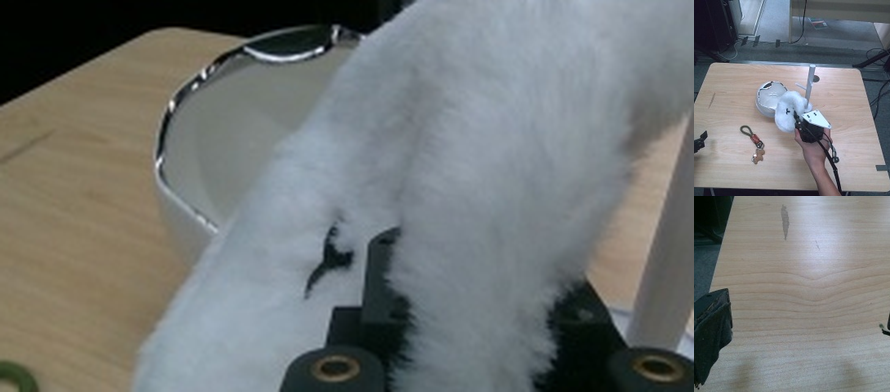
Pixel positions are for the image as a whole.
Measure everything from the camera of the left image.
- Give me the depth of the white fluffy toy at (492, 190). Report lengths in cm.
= 8.2
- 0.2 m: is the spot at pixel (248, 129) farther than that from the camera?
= yes
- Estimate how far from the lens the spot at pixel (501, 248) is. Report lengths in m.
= 0.080
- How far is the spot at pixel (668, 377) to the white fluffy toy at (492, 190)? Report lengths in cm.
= 3.3
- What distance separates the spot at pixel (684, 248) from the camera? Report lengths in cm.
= 18.8
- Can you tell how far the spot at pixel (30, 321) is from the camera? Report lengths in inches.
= 12.0
